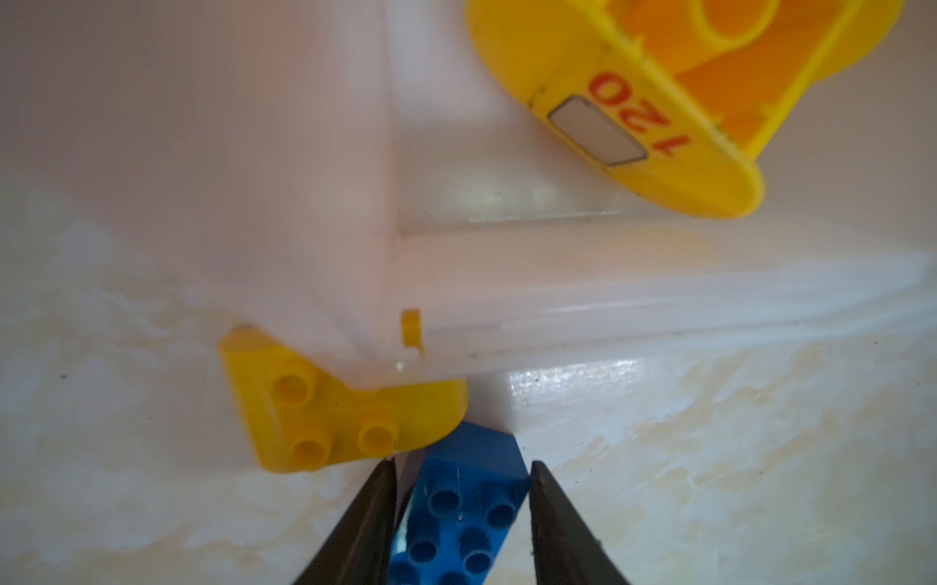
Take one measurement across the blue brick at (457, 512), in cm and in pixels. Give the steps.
Actual size ≈ 2.8 cm
Edge pixels: (407, 493), (508, 533)
Apparent size = sqrt((508 - 407)^2 + (533 - 493)^2) = 109 px
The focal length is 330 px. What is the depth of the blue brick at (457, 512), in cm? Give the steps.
Distance = focal length * actual size / apparent size = 330 * 2.8 / 109 = 8.5 cm
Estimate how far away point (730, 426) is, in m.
0.120
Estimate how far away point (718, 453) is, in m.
0.122
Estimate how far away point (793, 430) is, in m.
0.123
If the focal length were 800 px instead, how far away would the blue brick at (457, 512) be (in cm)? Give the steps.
Distance = focal length * actual size / apparent size = 800 * 2.8 / 109 = 20.6 cm
